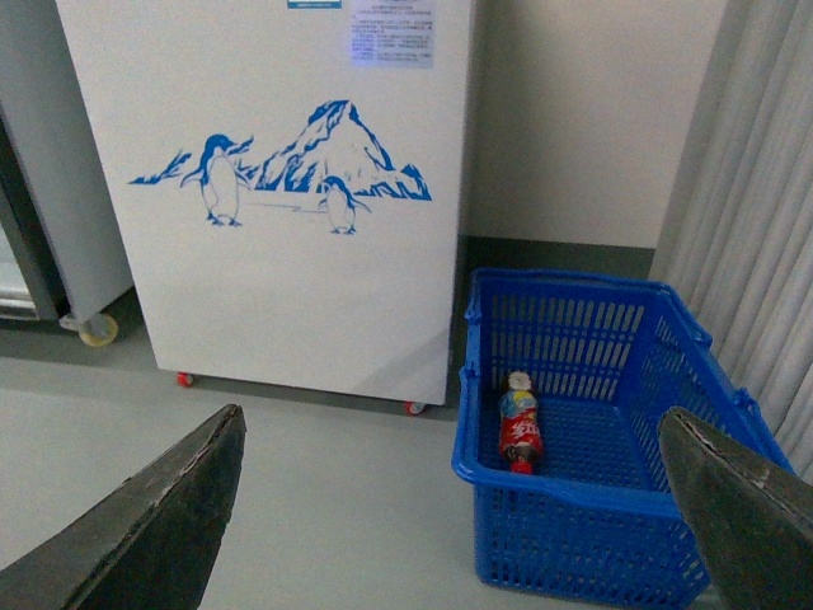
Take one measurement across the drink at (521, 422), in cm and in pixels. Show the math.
Real size ≈ 5.8 cm
Opposite edges: (501, 422), (537, 422)
Apparent size = 537 - 501 = 36 px
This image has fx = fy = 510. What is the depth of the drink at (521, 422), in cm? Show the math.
Distance = focal length × real size / apparent size = 510 × 5.8 / 36 = 82.2 cm
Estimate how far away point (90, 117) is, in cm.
68.5
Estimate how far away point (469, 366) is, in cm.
63.9
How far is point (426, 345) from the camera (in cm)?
76.6
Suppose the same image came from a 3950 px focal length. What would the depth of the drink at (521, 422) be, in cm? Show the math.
Distance = focal length × real size / apparent size = 3950 × 5.8 / 36 = 636.4 cm
